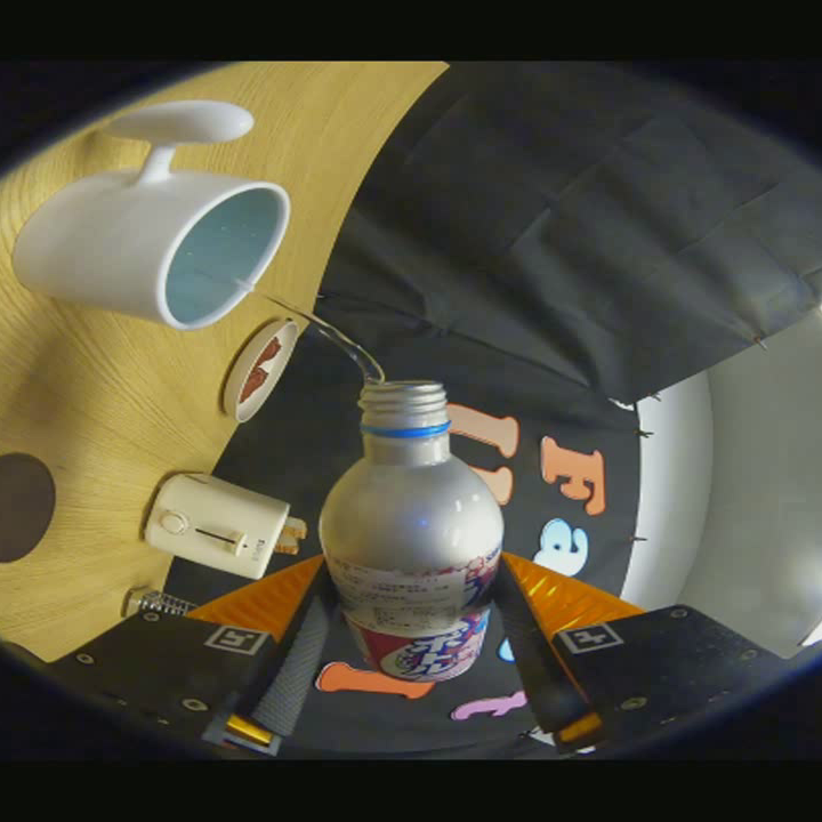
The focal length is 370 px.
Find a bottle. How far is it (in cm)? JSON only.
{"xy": [412, 512], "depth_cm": 10.4}
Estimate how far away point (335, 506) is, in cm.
11.5
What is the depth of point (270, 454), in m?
0.77
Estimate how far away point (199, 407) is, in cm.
41.5
